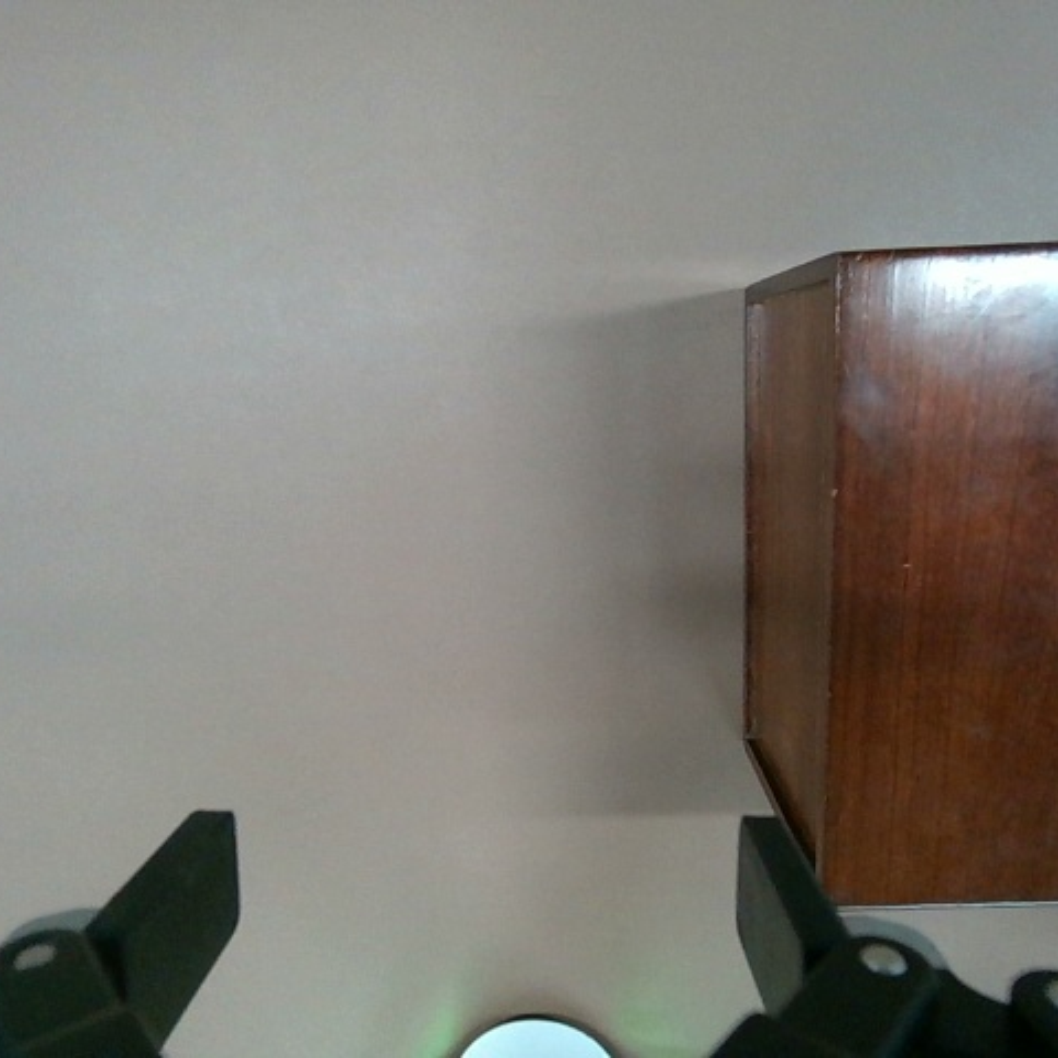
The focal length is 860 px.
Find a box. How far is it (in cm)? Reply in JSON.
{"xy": [1019, 571], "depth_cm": 42.3}
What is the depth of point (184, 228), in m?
0.61
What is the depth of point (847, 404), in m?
0.41
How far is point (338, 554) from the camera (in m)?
0.65
